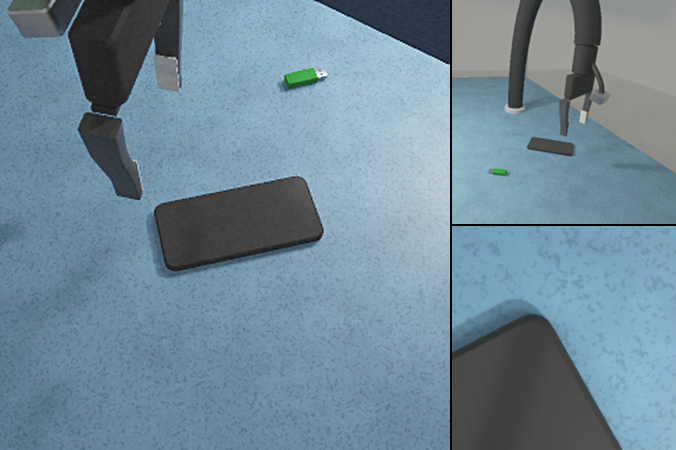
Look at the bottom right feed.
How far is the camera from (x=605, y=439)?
224mm

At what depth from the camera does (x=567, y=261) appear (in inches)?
8.16

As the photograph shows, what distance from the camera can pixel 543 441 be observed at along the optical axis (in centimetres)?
22.5

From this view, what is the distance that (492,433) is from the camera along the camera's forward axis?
0.224 metres
